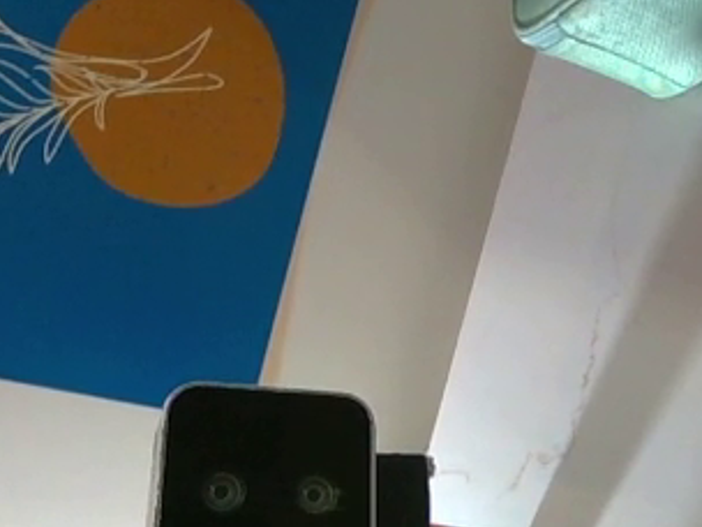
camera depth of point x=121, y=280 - 682 mm
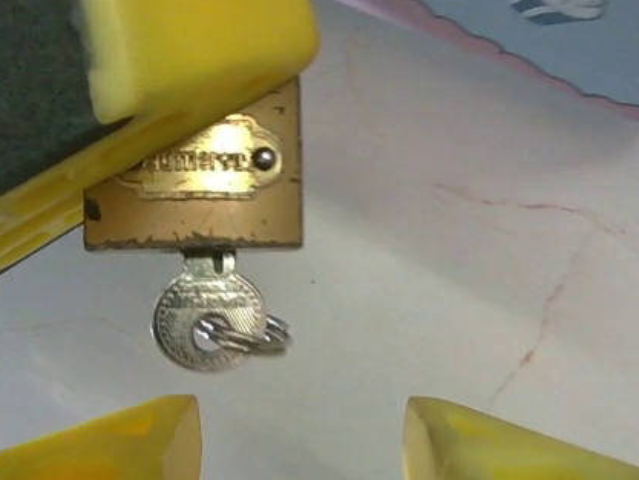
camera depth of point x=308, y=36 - 81 mm
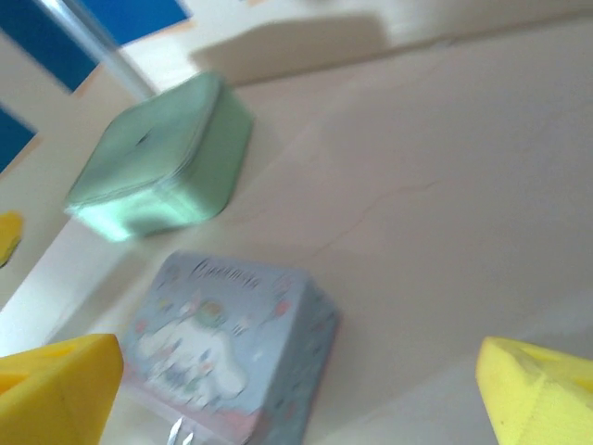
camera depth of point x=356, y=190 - 404 mm
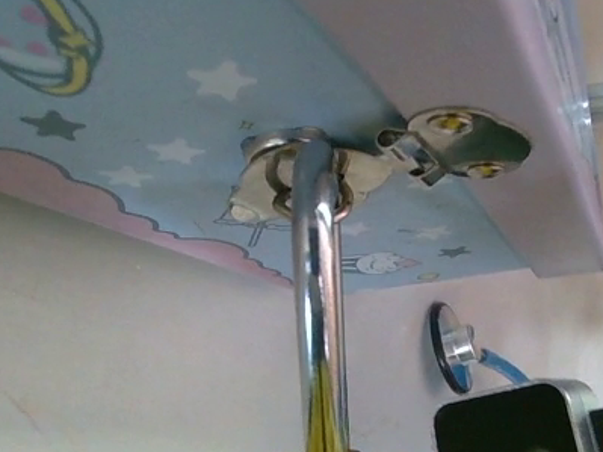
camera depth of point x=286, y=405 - 177 mm
